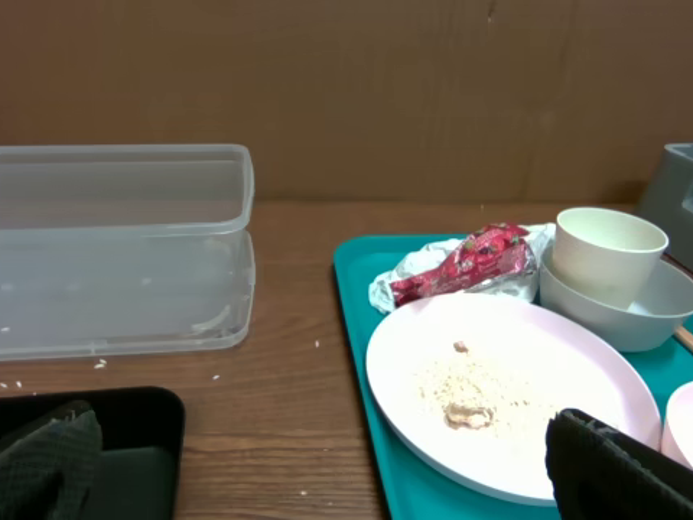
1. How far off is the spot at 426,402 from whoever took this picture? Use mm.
Approximately 313 millimetres.
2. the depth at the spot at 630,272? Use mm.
The camera is 356 millimetres from the spot at 630,272.
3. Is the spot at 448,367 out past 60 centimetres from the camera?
no
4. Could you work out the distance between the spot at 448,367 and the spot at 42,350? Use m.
About 0.303 metres.
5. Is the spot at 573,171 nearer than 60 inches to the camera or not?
yes
